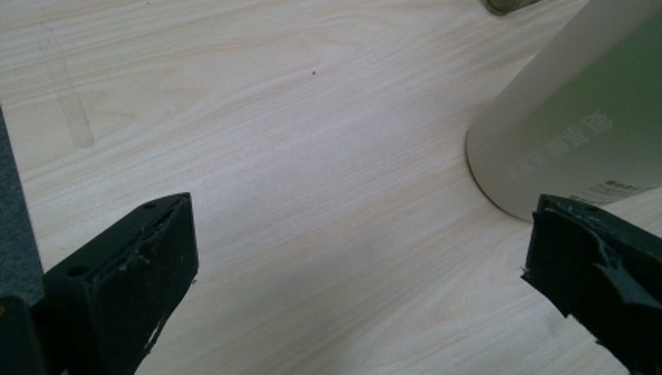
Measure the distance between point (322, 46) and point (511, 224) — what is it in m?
0.160

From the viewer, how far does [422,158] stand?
0.659ft

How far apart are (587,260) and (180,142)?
182 millimetres

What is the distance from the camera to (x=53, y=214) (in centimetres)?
16.4

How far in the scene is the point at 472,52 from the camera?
236 mm

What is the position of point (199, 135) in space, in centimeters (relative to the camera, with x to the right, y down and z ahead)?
(-7.3, -2.9, 18.8)

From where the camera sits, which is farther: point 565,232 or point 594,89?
point 594,89

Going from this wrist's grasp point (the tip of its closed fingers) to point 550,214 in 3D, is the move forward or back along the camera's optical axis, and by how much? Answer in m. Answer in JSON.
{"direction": "back", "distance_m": 0.033}

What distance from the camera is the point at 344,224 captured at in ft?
0.593

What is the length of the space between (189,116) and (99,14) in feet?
0.302

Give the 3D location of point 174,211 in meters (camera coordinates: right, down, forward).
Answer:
(-0.037, 0.006, 0.080)

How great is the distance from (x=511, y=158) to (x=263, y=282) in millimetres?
137

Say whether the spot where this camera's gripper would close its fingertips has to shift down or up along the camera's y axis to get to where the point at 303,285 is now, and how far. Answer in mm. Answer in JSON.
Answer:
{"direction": "down", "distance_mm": 41}

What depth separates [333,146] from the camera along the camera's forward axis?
0.196m

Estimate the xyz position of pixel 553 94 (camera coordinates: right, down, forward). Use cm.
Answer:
(9.2, -3.8, 13.9)

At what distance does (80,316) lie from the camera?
0.183 feet

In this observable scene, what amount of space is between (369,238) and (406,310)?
40 millimetres

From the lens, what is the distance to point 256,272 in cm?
16.7

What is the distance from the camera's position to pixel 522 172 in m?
0.166

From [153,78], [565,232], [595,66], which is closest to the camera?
[565,232]

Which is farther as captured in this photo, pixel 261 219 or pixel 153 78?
pixel 153 78

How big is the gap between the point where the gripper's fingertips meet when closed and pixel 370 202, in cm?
7.4

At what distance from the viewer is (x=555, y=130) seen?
0.465 ft

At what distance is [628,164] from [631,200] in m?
0.111

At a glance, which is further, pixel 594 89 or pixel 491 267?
pixel 491 267

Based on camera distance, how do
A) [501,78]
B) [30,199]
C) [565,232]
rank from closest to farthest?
[565,232]
[30,199]
[501,78]

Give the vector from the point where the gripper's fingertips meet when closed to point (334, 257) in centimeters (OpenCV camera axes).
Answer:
(-0.8, 2.8, 6.1)
